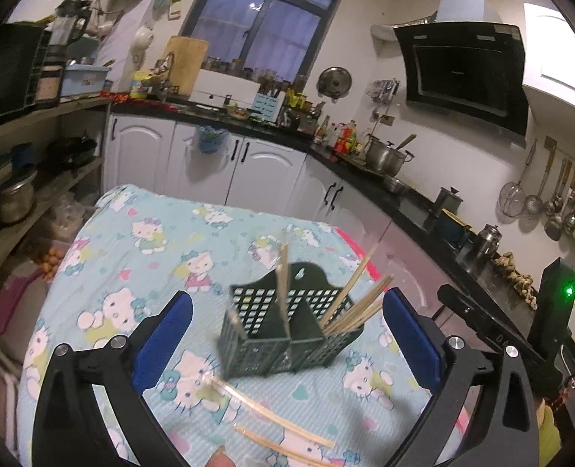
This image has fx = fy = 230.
Camera-to-pixel column 144, row 57 range? In cm, please. Just the number.
110.9
Pixel column 129, row 239 is it farther from camera than pixel column 457, row 94? Yes or no?
no
is pixel column 224, row 39 more distant from the lens than pixel column 452, row 91
Yes or no?
yes
